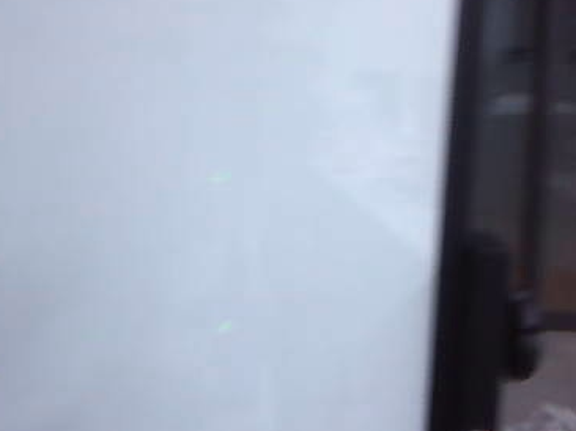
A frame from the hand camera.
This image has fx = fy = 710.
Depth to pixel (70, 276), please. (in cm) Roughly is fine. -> around 40 cm
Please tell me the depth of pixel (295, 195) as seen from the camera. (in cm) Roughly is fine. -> around 40 cm
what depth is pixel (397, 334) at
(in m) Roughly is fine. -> around 0.43 m
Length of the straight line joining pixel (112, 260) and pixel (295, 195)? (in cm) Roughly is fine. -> around 11 cm
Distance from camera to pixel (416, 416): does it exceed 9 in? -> yes
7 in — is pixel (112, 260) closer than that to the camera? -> no
